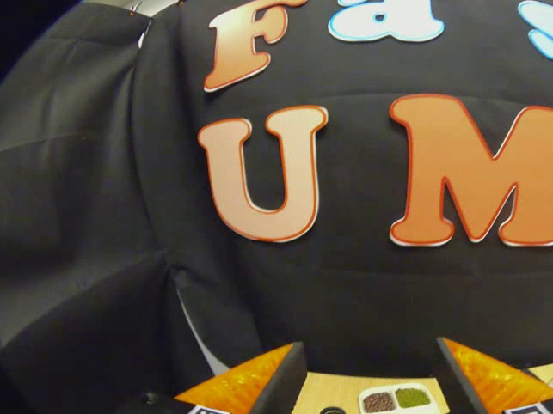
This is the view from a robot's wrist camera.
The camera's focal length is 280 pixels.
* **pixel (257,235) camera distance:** 58.0 cm.
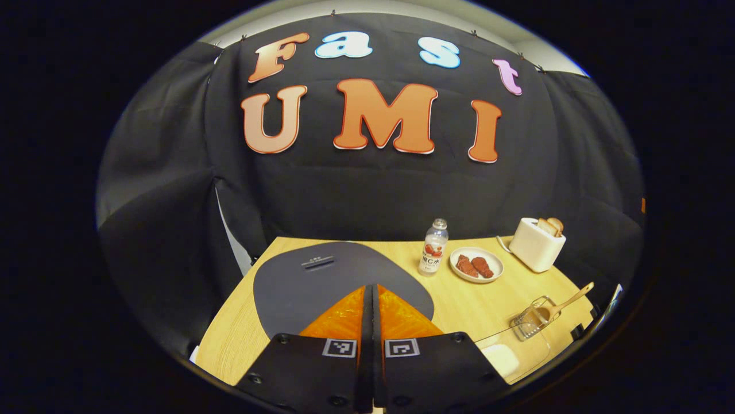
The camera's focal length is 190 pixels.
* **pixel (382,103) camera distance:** 52.2 cm.
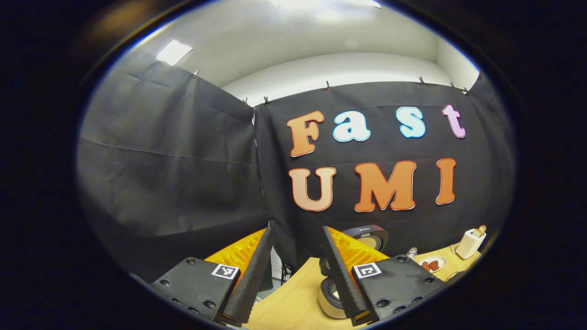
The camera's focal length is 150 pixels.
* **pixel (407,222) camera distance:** 59.2 cm.
